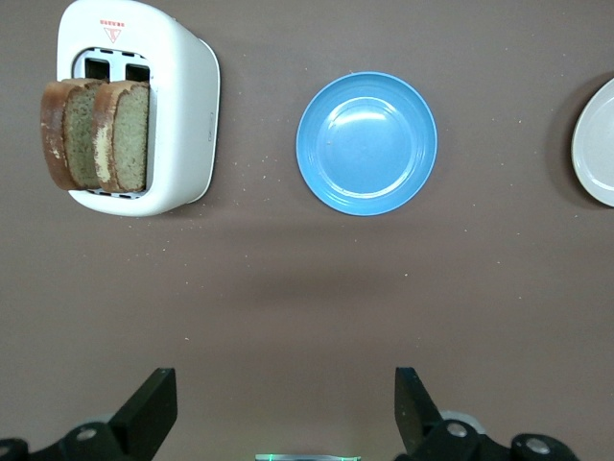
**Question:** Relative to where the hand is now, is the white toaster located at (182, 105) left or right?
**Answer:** My answer: left.

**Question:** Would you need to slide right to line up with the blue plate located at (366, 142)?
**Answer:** Yes

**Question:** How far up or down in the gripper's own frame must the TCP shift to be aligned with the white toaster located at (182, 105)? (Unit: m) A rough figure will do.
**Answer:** It's 0.18 m up.

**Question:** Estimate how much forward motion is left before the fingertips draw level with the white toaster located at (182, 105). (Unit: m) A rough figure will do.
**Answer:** 0.25 m from the fingertips.

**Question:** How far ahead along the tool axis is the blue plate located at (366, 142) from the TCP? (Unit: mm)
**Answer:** About 391 mm, forward only.

